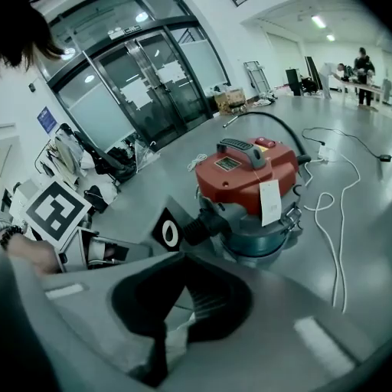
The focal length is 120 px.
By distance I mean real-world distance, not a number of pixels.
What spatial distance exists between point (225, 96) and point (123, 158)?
2.618 meters

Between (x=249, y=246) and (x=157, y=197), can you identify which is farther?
(x=157, y=197)

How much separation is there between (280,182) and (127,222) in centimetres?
124.7

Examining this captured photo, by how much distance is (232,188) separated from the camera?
0.684ft

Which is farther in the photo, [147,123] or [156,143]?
[156,143]

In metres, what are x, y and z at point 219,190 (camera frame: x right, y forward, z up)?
(0.046, 0.219, 0.011)

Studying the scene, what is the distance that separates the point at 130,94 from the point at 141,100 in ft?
0.845

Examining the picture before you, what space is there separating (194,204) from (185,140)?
1676 millimetres

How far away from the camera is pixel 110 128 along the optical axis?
1728 mm

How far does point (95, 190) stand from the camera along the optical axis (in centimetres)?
147.0

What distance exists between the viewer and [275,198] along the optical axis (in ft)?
0.674

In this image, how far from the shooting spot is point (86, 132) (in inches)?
60.03

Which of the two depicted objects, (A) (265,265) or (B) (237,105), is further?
(B) (237,105)

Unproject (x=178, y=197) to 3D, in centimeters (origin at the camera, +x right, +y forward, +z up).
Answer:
(-14.4, 96.0, -1.6)

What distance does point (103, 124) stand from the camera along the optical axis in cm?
162.5

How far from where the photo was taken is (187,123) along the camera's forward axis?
2.340 meters

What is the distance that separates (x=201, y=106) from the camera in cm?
227.7
